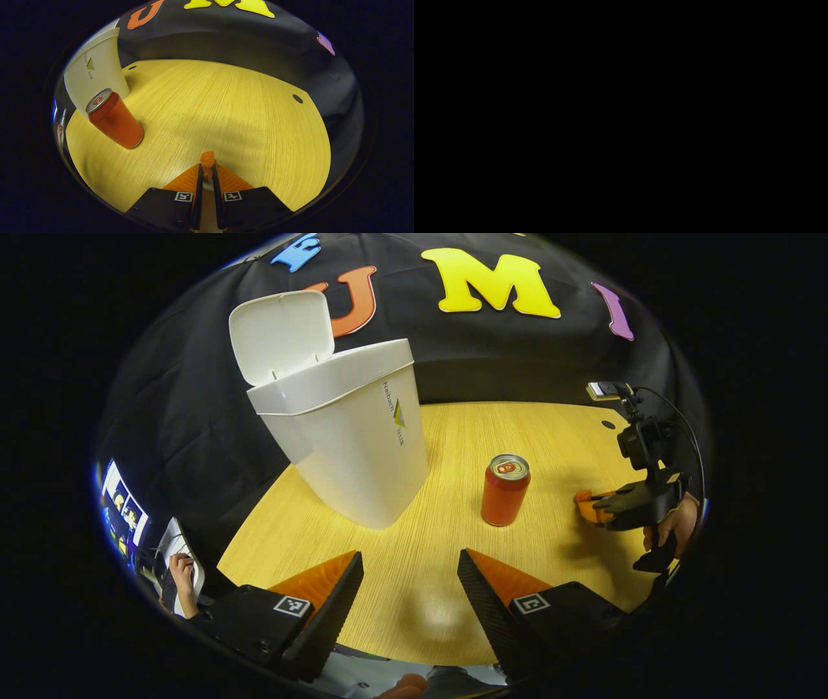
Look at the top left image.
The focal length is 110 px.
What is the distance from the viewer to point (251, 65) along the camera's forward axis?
35.6 centimetres

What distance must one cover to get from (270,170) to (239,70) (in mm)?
398

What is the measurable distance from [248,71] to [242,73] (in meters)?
0.048

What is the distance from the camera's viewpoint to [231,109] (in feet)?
0.721

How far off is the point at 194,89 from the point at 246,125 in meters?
0.168

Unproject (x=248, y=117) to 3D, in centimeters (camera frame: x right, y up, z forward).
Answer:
(8.7, 0.5, 20.6)

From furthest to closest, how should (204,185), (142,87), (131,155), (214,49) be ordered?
(214,49)
(142,87)
(131,155)
(204,185)

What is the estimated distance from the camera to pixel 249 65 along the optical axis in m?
0.362

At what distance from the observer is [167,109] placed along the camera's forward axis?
21.1cm

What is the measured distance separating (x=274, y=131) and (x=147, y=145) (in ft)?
0.832

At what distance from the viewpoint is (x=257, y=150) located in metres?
0.161

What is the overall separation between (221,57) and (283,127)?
15.50 inches

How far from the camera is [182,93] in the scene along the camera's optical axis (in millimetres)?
247

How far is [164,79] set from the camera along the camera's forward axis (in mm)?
290

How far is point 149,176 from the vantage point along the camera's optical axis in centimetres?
12.0

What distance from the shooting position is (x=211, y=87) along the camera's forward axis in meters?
0.268

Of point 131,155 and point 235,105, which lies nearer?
point 131,155

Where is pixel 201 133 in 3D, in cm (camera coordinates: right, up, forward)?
(-1.1, -2.7, 17.9)

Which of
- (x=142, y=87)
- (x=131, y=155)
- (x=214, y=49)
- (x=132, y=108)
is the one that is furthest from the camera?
(x=214, y=49)

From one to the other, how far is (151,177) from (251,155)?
17.0 centimetres

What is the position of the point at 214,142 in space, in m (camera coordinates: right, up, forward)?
(0.011, -0.043, 0.169)

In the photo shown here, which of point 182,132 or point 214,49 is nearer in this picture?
point 182,132

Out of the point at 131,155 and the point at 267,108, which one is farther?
the point at 267,108
